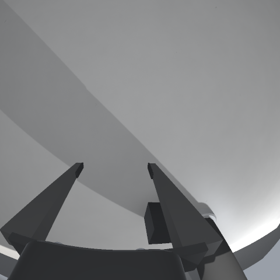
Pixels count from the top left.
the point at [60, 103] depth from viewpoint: 0.185 m
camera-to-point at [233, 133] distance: 0.233 m
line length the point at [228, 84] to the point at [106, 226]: 0.342 m
